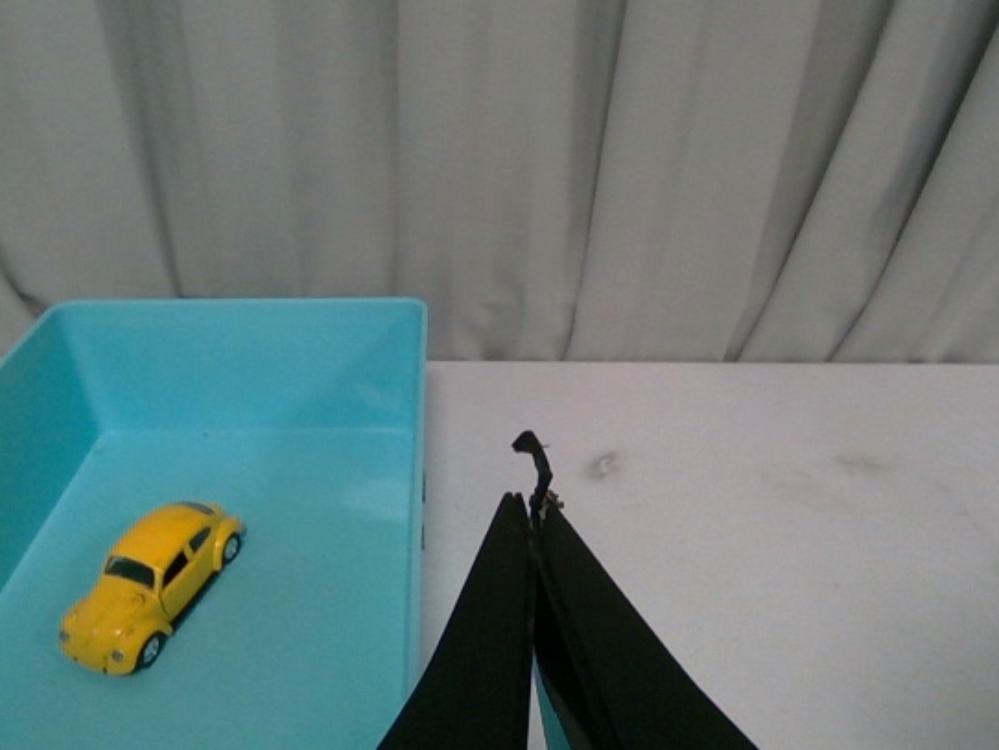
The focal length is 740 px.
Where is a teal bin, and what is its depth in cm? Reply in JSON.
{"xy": [6, 535], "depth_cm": 40.5}
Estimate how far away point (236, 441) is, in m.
0.514
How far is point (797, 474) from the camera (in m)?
0.495
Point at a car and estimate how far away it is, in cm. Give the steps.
Position in the image: (181, 544)
Endpoints: (108, 553), (186, 612)
Apparent span = √((186 − 108)² + (612 − 553)²) = 98 px
True span ≈ 5.0 cm
Depth = focal length × true span / apparent span = 740 × 5.0 / 98 = 37.8 cm
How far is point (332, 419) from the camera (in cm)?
52.1
